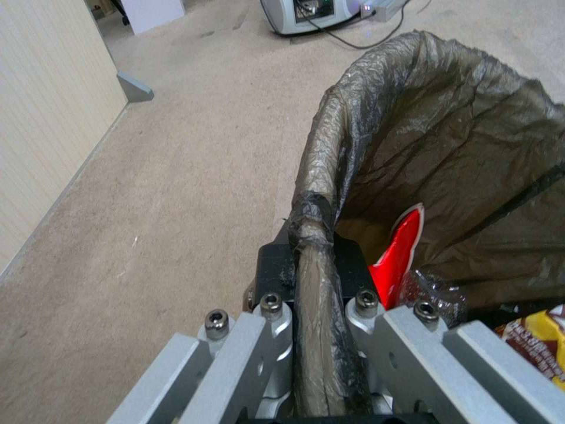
- At what distance from the camera does the point at (228, 119) appear?
(A) 24.8 inches (B) 43.0 inches
- B
- At what distance from the camera does the point at (68, 382) appear?
(A) 8.8 inches (B) 14.6 inches (C) 24.1 inches (D) 5.4 inches
- C
- At what distance from the camera does the point at (96, 206) appear?
(A) 39.2 inches (B) 9.5 inches (C) 19.3 inches
- A
- At what distance from the camera does the point at (16, 26) appear?
(A) 34.3 inches (B) 11.0 inches (C) 23.5 inches (D) 16.1 inches
- A
- At what distance from the camera does the point at (232, 289) appear?
(A) 15.2 inches (B) 25.9 inches (C) 8.9 inches
- B
- At what distance from the camera does the point at (271, 193) appear?
(A) 31.6 inches (B) 58.4 inches (C) 17.1 inches (D) 107.9 inches
- A
- please estimate depth for the point at (56, 247)
(A) 24.6 inches (B) 35.9 inches
- B
